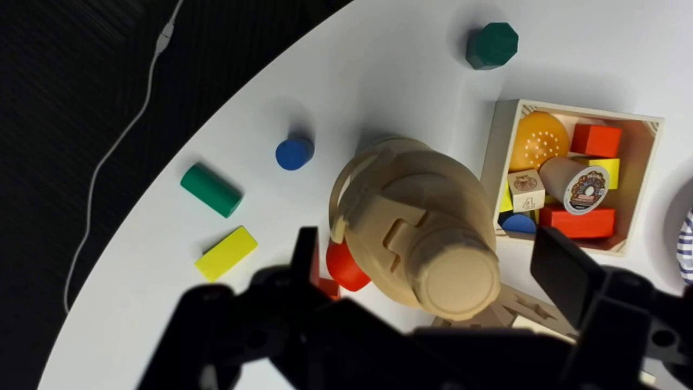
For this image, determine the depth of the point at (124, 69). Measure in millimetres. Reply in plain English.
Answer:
Measured from the camera, the point at (124, 69) is 1155 mm away.
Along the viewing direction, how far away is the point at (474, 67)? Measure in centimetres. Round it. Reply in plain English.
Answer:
From the viewpoint of this photo, the point at (474, 67) is 40 cm away.
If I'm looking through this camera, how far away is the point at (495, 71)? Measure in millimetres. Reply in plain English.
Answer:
The camera sees the point at (495, 71) at a depth of 404 mm.
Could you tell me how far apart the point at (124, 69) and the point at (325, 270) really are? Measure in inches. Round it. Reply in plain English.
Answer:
The vector from the point at (124, 69) to the point at (325, 270) has a length of 41 in.
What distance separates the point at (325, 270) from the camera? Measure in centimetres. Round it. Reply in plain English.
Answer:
The range from the camera to the point at (325, 270) is 45 cm.
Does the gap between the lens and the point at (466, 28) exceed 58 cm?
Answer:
No
